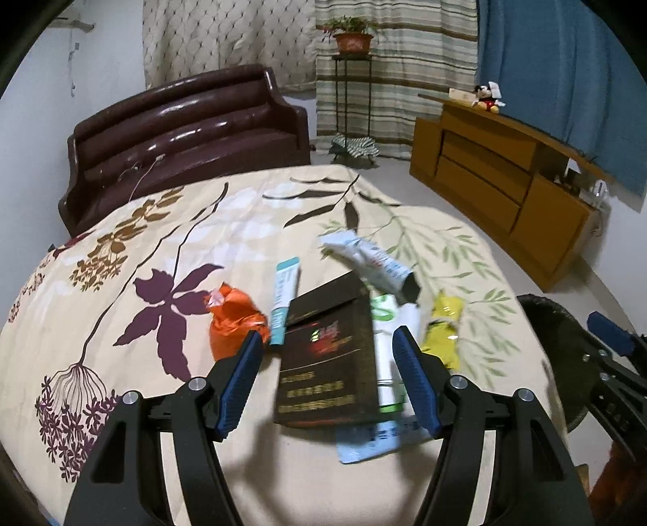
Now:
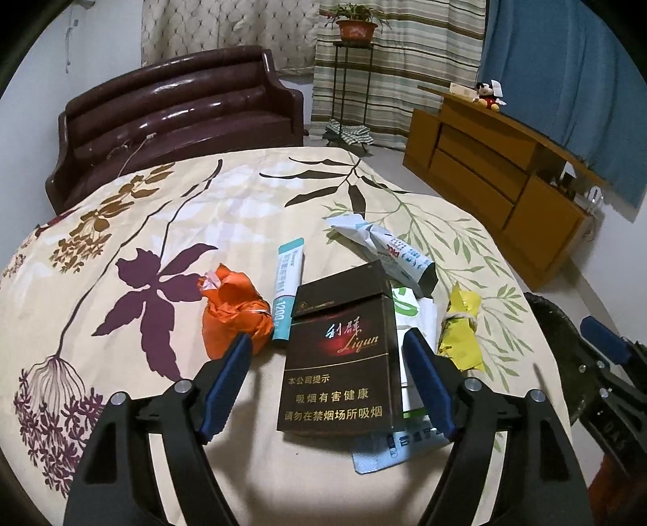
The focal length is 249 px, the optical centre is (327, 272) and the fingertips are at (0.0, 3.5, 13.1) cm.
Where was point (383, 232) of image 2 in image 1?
[371, 246]
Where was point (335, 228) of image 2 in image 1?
[328, 245]
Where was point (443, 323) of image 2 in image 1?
[427, 327]
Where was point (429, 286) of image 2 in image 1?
[413, 293]
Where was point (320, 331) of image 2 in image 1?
[307, 336]
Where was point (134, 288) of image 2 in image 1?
[150, 304]
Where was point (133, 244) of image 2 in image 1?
[148, 265]
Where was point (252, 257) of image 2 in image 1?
[254, 275]
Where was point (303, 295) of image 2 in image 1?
[294, 306]
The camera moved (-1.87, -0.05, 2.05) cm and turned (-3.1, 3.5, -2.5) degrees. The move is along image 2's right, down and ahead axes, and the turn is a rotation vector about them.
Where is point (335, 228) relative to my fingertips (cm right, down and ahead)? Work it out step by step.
Match in image 1: (328, 245)
Lens distortion: small
Without the rotation = (328, 245) rotated by (3.1, -3.5, 2.5) degrees = (314, 231)
Parallax in x = 314 - 335 = -21 px
Pixels from centre = 314 - 327 = -13 px
Depth = (focal length · move right - pixels from centre · move ahead) / parallax = (249 · (-1.87) - (-13) · 2.05) / (-21) = (-465.63 - (-26.65)) / (-21) = -438.98 / (-21) = 20.9 cm
Right of the camera = (x - centre x) · depth / focal length = (335 - 327) · 20.9 / 249 = 0.7 cm
Down from the camera = (y - centre y) · depth / focal length = (228 - 272) · 20.9 / 249 = -3.7 cm
From the fingertips = (right, down, depth) - fingertips = (0.7, -3.7, 20.9) - (0.0, 3.5, 13.1) = (0.7, -7.2, 7.8) cm
Between the fingers? no
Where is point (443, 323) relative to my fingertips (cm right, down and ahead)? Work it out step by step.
Match in image 1: (427, 327)
Lens distortion: too large to triangulate
Depth by eye ≈ 15.4 cm
Right of the camera ≈ 7.9 cm
Down from the camera ≈ 3.5 cm
From the fingertips = (right, down, depth) - fingertips = (7.9, 3.5, 15.4) - (0.0, 3.5, 13.1) = (7.9, 0.0, 2.3) cm
Between the fingers? no
